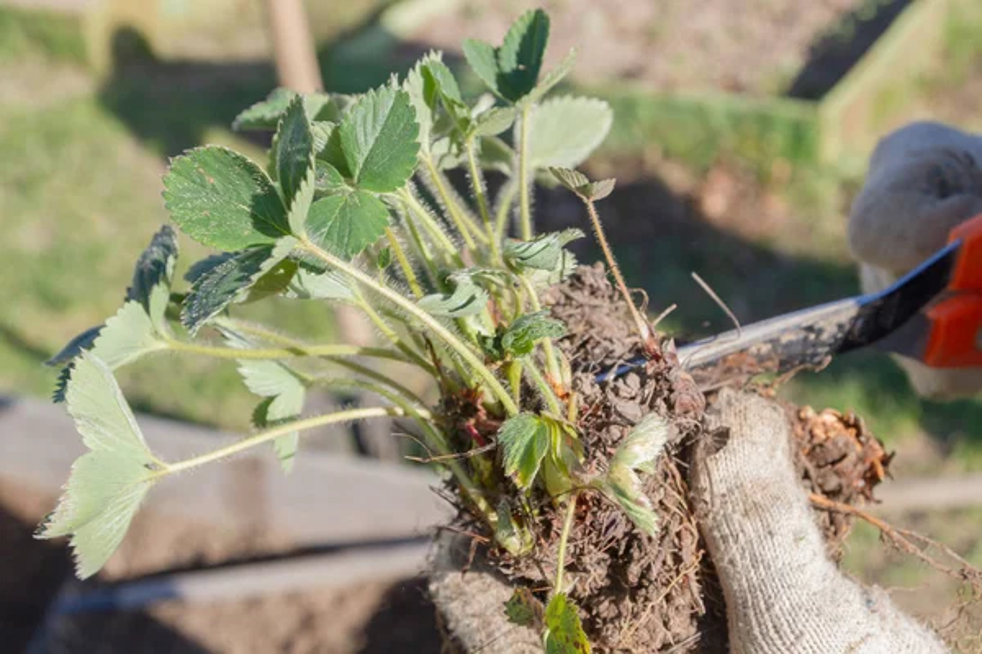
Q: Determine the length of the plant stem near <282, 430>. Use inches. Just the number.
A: 3
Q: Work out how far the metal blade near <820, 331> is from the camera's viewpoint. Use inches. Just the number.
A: 21
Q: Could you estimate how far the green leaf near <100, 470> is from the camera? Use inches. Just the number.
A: 17
